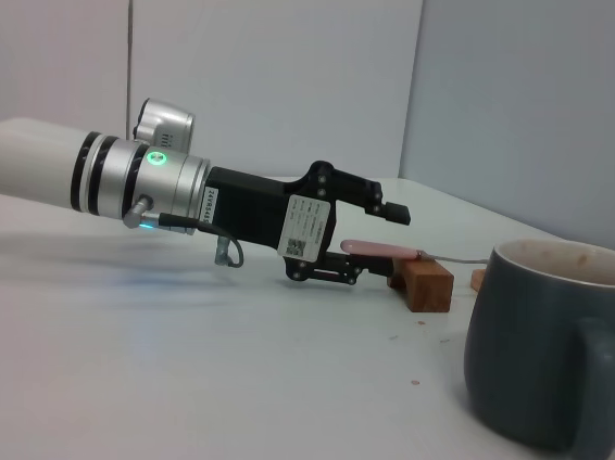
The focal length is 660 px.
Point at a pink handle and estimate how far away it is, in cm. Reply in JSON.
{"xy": [359, 247], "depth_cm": 48.8}
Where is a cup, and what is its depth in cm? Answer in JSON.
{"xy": [561, 357], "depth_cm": 29.9}
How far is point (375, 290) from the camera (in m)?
0.52
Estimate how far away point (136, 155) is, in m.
0.45
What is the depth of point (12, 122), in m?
0.44
